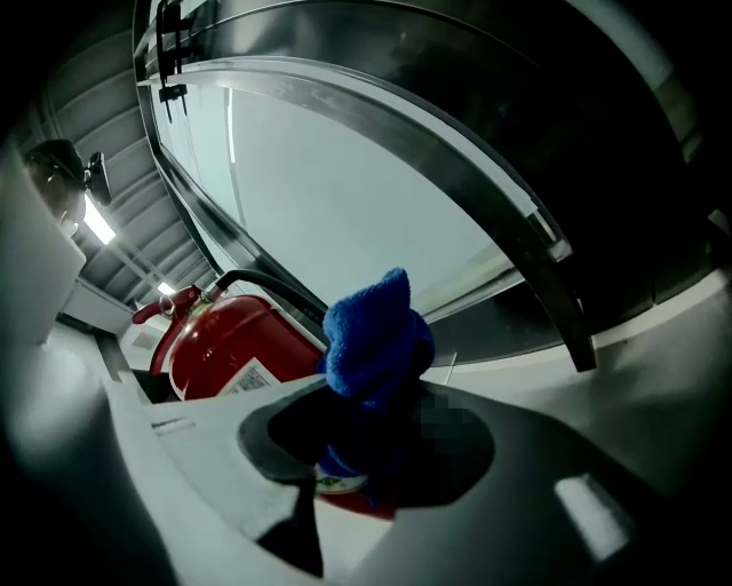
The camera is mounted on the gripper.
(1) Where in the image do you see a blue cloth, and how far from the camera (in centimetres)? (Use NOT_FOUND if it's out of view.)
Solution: (370, 339), 8cm
